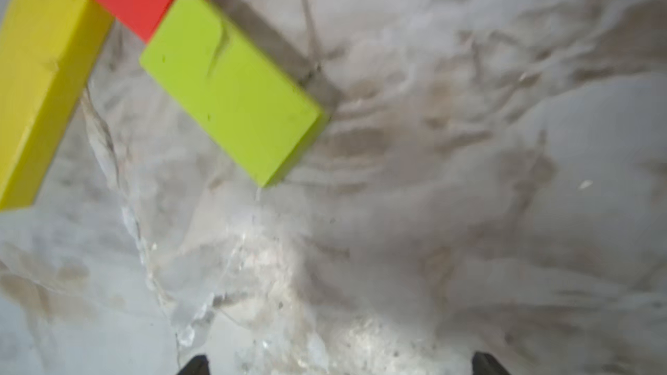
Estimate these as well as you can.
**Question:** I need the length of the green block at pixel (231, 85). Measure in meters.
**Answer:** 0.061 meters

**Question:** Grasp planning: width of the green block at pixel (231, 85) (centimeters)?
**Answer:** 3.1 centimeters

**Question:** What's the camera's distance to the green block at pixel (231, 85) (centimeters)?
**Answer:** 11.3 centimeters

